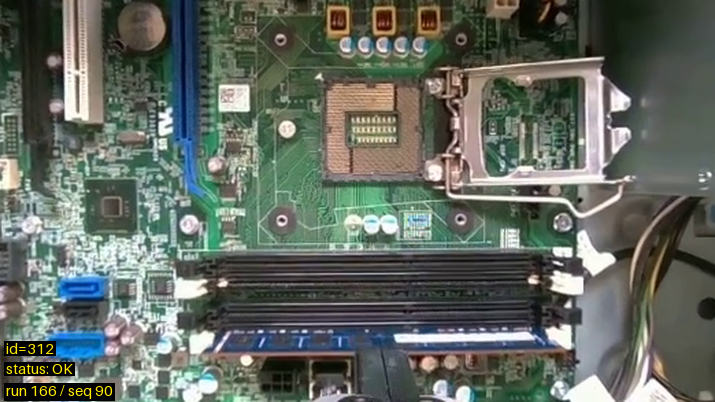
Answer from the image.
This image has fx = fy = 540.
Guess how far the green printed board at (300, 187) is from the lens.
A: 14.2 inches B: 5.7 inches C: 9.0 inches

C

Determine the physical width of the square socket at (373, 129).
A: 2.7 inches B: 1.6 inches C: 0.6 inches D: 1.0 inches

B

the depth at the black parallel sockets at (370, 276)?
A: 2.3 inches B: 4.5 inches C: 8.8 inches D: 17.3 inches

C

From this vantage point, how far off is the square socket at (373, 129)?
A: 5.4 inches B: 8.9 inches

B

